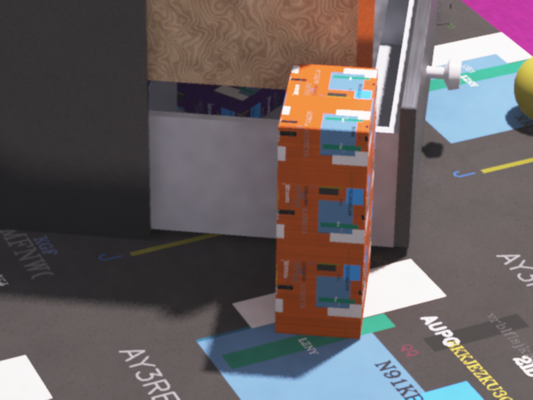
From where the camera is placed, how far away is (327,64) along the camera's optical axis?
5.036ft

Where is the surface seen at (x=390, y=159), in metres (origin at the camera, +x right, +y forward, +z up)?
(0.094, 1.569, 0.031)

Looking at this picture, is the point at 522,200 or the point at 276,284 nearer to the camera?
the point at 276,284

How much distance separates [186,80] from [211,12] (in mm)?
61

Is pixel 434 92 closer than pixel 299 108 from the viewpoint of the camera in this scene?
No

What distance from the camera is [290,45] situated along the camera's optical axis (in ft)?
5.022

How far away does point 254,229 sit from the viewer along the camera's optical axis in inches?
63.66

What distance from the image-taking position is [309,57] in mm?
1534

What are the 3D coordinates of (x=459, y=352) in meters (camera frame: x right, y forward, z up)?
(0.140, 1.496, -0.111)

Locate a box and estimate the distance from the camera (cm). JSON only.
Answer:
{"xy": [325, 200], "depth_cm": 145.2}

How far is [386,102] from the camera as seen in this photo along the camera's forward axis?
1.807 meters

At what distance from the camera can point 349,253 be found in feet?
4.829

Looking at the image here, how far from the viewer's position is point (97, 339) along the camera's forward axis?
150.6 cm

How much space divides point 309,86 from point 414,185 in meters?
0.184

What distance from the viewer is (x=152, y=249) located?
1612 millimetres

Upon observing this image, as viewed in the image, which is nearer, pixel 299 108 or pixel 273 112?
pixel 299 108

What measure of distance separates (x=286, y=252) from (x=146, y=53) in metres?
0.190

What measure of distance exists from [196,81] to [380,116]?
27.6 centimetres
